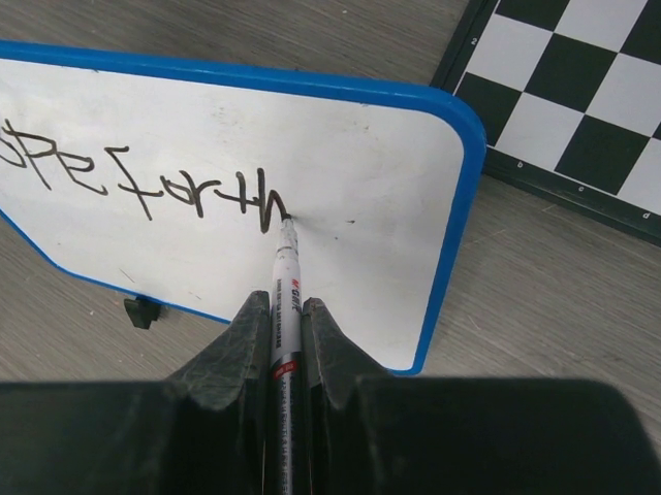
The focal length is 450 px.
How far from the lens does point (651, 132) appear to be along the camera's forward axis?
25.6cm

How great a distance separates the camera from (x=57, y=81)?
0.170m

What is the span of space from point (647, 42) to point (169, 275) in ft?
1.010

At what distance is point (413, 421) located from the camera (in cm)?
3.3

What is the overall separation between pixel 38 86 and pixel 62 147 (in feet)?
0.124

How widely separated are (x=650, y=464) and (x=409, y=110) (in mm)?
124

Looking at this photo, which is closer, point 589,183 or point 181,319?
point 589,183

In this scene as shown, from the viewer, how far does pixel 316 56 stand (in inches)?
12.52

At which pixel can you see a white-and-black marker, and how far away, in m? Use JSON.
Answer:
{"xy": [285, 294], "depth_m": 0.136}

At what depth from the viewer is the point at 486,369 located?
304mm

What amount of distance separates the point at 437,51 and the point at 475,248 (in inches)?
5.19

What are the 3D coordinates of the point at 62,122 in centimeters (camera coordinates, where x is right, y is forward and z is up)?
(-12.0, 19.1, 5.6)

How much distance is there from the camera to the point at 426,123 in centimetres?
14.5

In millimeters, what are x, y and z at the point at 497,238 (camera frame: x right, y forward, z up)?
(107, 297, 6)

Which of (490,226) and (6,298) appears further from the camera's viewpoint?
(6,298)

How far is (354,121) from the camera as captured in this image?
5.89 inches

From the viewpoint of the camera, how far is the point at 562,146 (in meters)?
0.266

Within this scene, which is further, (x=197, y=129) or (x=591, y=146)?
(x=591, y=146)

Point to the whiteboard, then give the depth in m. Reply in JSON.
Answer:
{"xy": [360, 175], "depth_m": 0.169}
